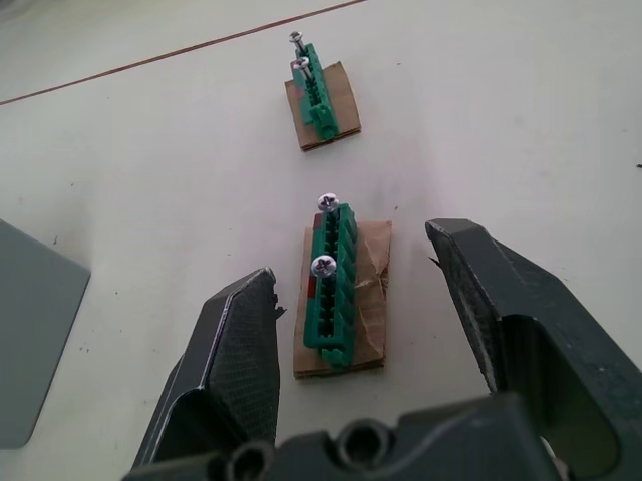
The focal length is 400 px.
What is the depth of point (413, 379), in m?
0.096
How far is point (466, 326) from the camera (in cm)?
8.9
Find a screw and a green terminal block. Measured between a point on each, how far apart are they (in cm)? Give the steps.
Screw: at (324, 266), depth ≈ 9.5 cm
Green terminal block: at (328, 333), depth ≈ 9.0 cm
Offset in the image plane ≈ 1.5 cm
Depth offset = 9.5 − 9.0 = 0.5 cm
Straight-line distance = √(offset in the image plane² + depth offset²) = √(1.5² + 0.5²) = 1.6 cm
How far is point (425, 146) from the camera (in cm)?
13.4
